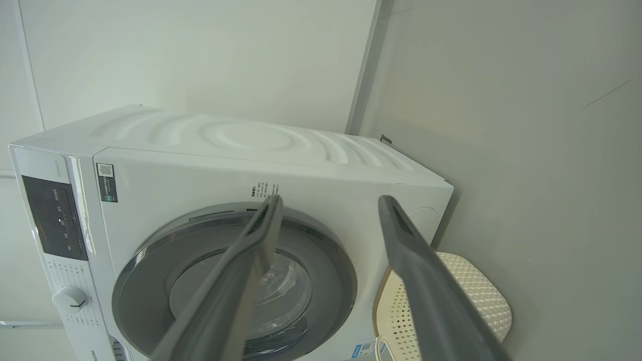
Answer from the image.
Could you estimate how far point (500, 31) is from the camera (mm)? 475
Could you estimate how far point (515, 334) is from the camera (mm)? 398
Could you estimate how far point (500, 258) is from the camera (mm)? 437
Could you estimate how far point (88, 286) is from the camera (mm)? 426
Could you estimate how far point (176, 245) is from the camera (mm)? 393
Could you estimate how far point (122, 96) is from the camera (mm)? 808
